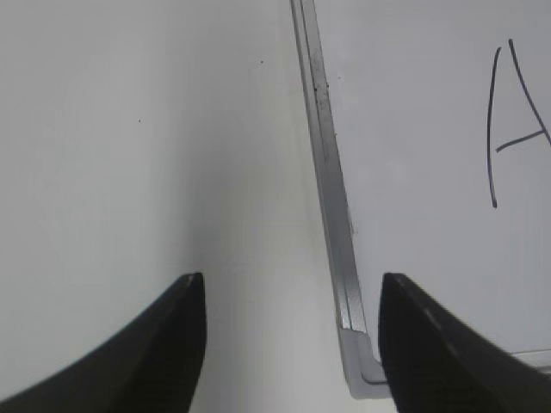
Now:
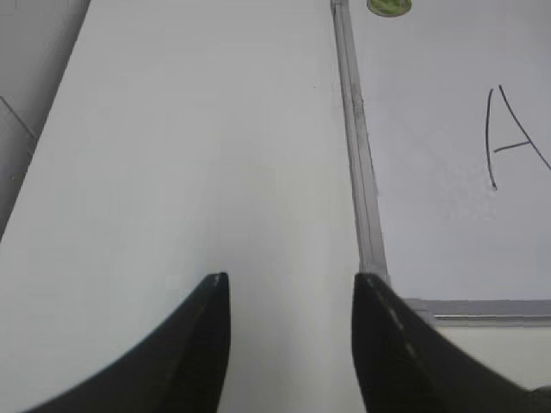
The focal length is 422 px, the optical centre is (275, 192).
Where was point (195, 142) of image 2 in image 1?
[119, 168]
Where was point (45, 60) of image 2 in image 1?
out of view
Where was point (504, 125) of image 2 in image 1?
[511, 106]
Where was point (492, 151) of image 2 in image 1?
[494, 150]
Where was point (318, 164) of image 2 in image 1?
[276, 189]
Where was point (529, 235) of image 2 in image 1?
[531, 270]
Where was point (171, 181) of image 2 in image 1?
[98, 230]
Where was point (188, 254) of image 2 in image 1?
hidden
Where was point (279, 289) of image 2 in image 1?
[244, 367]
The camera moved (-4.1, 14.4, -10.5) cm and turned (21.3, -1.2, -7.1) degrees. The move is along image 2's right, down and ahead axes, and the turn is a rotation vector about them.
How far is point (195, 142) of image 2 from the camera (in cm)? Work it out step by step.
Match in image 1: (119, 168)
Lens distortion: small
With the camera's turn undone = (119, 168) rotated by (-21.3, 1.2, 7.1) degrees = (117, 309)
Shift in y = 309 - 142 = 167 px
Pixels from centre = 309 - 192 = 117 px
Depth = (focal length · move down - pixels from centre · move ahead) / shift = (422 · 14.4 - 117 · (-10.5)) / 167 = (6076.8 - (-1228.5)) / 167 = 7305.3 / 167 = 43.7 cm
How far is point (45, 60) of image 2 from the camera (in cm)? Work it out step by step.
Match in image 1: out of view, so can't triangulate
Depth by eye ≈ 50.8 cm
